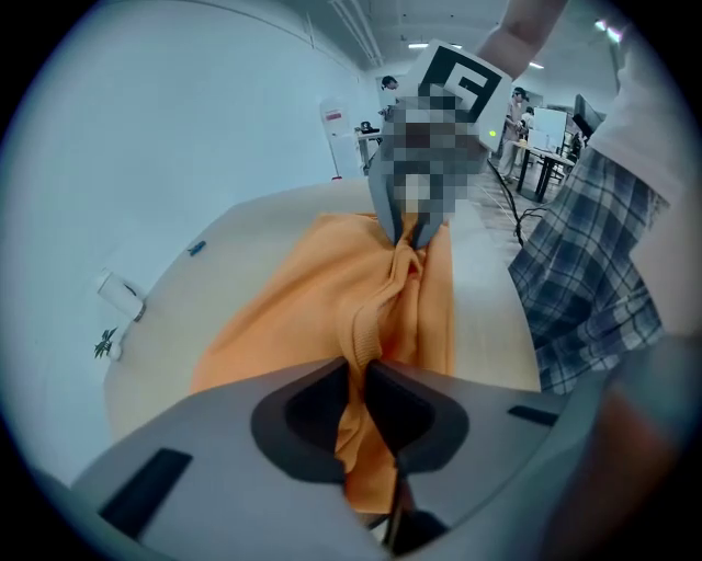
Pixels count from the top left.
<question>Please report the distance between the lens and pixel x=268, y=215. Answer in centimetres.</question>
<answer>47.0 cm.</answer>
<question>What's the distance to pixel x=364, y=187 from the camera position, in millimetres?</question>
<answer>458 mm.</answer>
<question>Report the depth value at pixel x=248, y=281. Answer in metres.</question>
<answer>0.268 m.</answer>
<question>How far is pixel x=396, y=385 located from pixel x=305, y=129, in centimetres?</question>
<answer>190.0 cm.</answer>
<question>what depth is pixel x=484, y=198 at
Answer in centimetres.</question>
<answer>191.9 cm.</answer>
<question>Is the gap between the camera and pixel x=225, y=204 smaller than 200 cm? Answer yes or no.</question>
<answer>Yes.</answer>
